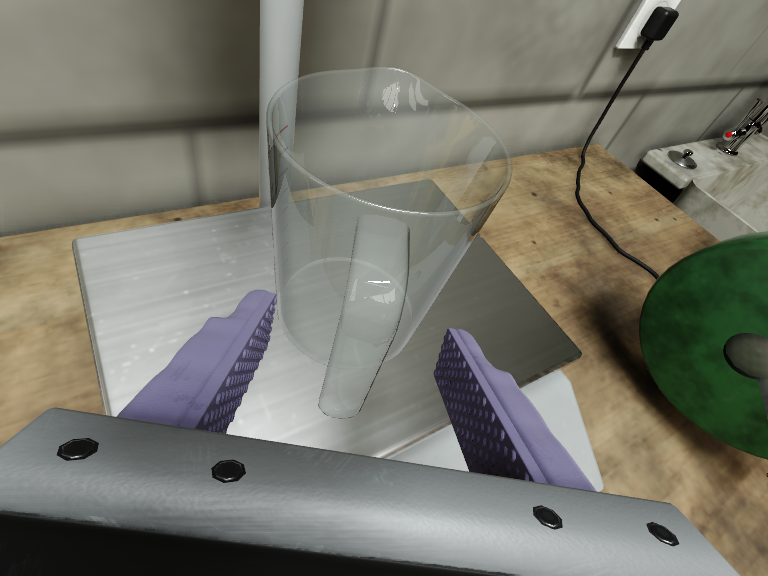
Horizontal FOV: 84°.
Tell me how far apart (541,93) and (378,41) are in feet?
1.030

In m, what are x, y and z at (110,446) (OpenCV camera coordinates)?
(-0.040, 0.023, 0.062)

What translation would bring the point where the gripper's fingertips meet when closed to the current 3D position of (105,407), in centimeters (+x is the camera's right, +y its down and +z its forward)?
(-14.2, 4.5, 5.2)

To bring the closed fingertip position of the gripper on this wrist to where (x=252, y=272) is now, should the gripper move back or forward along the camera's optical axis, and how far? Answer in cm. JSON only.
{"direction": "forward", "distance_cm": 13.2}

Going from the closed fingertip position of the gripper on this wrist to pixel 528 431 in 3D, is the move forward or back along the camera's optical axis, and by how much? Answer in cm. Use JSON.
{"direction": "back", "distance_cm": 7.0}

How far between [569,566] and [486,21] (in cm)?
57.2

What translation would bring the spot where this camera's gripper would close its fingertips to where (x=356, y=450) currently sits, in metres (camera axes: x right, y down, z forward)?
(-0.005, 0.074, 0.066)

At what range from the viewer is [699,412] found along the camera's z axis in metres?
0.398

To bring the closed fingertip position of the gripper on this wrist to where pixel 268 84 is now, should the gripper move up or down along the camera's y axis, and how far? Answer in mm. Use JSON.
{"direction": "up", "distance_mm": 167}

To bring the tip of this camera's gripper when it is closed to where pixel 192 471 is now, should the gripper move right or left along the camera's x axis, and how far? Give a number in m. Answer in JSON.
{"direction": "left", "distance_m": 0.016}

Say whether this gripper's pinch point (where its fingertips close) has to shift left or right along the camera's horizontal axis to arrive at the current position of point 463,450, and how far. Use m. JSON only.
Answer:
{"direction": "right", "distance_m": 0.037}

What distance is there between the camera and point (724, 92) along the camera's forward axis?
3.130 ft

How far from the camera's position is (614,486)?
15.23 inches

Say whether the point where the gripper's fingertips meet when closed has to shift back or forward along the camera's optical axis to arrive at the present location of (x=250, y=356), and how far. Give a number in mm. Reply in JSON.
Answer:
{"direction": "back", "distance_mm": 48}

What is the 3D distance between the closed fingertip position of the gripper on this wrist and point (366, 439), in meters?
0.100

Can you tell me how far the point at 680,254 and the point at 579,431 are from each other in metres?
0.464

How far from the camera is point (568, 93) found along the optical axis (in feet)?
2.232

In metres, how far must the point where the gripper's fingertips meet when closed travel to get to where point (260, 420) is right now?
0.105

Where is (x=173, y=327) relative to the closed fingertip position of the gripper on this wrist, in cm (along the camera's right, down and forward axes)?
(-12.4, 0.5, 9.0)

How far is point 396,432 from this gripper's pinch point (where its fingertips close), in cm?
10.6
